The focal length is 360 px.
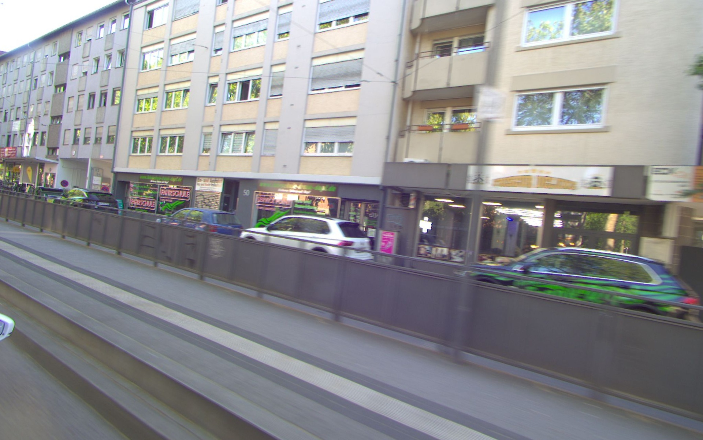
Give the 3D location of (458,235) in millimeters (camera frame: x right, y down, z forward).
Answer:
(6693, 326, 22812)

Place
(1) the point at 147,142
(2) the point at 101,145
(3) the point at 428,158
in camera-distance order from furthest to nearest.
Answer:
(2) the point at 101,145, (1) the point at 147,142, (3) the point at 428,158

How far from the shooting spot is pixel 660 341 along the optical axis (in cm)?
301

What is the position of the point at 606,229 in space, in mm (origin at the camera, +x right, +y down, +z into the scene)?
(8711, -4, 12424)

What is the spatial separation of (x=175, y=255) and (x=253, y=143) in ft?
44.5

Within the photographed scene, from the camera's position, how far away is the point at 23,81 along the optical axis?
38213 mm

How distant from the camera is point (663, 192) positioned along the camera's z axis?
28.2 ft

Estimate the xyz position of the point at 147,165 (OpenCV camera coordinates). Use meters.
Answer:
(-13.71, -4.10, 24.04)

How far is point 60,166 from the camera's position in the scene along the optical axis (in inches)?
1262

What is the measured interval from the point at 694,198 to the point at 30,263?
1280 centimetres

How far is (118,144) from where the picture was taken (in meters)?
26.0

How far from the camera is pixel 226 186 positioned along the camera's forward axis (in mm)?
20188

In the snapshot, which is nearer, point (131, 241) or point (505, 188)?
point (131, 241)

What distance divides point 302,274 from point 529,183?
7669 millimetres

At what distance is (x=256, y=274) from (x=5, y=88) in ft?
179

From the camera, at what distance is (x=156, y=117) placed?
2365cm

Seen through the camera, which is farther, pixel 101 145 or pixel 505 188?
pixel 101 145

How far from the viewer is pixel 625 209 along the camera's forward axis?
1043 cm

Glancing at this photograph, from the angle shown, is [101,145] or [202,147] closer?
[202,147]

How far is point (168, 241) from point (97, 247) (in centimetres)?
337

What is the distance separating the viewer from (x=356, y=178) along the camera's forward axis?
15122 millimetres

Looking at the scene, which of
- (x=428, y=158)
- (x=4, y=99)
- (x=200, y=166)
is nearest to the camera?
(x=428, y=158)

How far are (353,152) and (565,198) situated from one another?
8112 mm
